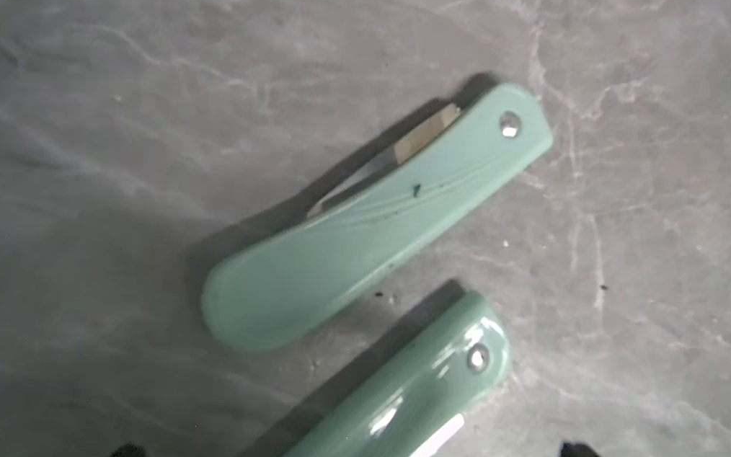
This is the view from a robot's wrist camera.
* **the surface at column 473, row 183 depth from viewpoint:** 5 in
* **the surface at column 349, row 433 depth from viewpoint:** 5 in
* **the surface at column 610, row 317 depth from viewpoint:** 6 in
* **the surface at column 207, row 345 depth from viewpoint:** 4 in
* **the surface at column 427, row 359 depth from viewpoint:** 5 in
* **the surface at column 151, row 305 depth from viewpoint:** 4 in
